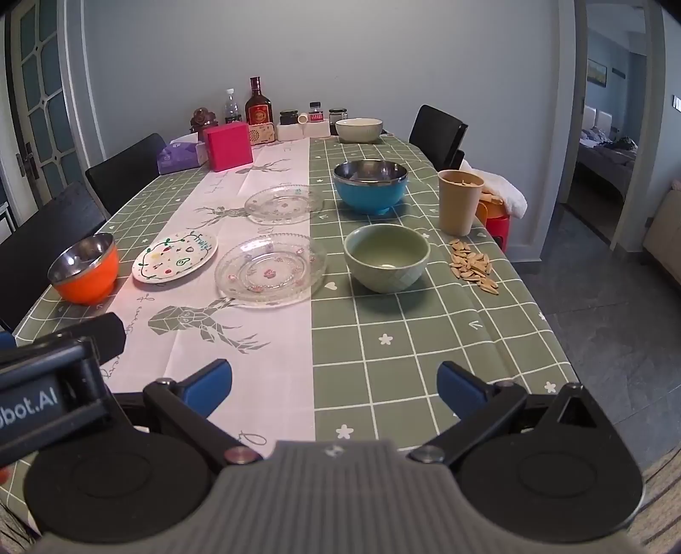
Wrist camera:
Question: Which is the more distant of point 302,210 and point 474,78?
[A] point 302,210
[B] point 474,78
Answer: B

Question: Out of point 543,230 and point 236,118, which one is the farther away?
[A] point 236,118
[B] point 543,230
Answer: B

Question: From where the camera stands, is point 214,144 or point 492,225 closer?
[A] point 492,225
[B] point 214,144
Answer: B

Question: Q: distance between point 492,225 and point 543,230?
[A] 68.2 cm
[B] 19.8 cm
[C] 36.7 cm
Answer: A

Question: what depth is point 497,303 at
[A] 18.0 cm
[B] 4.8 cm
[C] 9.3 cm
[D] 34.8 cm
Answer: D

